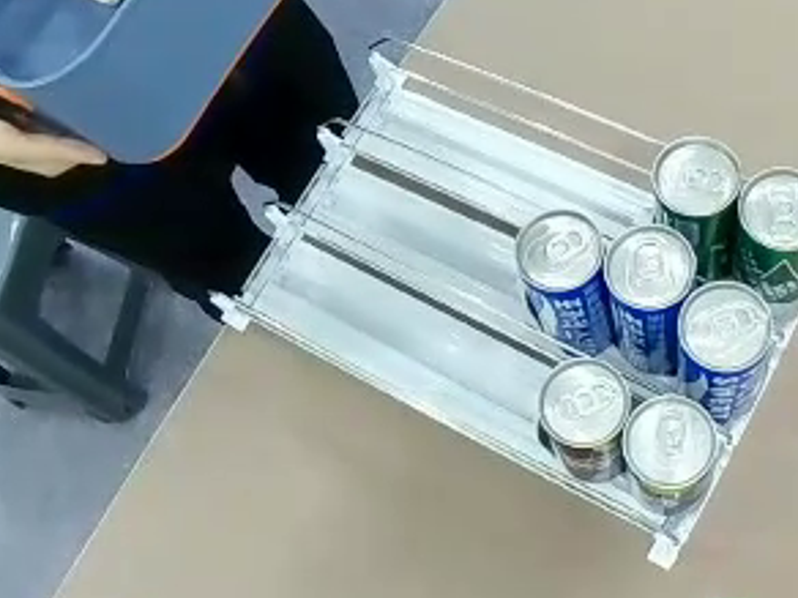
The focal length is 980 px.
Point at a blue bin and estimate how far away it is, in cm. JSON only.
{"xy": [127, 75], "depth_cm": 43.9}
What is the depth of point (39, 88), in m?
0.413
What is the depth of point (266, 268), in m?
0.749
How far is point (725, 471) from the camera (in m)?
0.626
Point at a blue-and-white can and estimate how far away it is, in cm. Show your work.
Location: (728, 320)
Opposite edges: (681, 353), (769, 353)
Span in the image = 769 - 681 = 88 px
True span ≈ 4.8 cm
Distance = focal length × true span / span in the image = 980 × 4.8 / 88 = 53.5 cm
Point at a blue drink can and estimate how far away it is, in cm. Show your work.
Location: (556, 244)
Opposite edges: (526, 288), (602, 279)
Span in the image = √((602 - 526)² + (288 - 279)²) = 77 px
True span ≈ 4.3 cm
Distance = focal length × true span / span in the image = 980 × 4.3 / 77 = 54.7 cm
